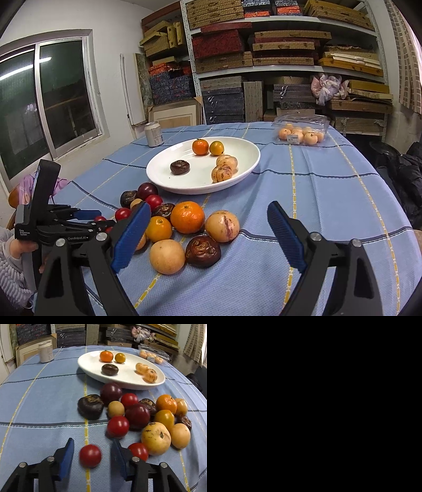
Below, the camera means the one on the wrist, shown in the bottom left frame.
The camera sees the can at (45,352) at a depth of 305 millimetres.
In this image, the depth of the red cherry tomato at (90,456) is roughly 97 millimetres.
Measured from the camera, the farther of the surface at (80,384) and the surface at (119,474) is the surface at (80,384).
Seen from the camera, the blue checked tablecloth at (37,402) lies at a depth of 174 millimetres.
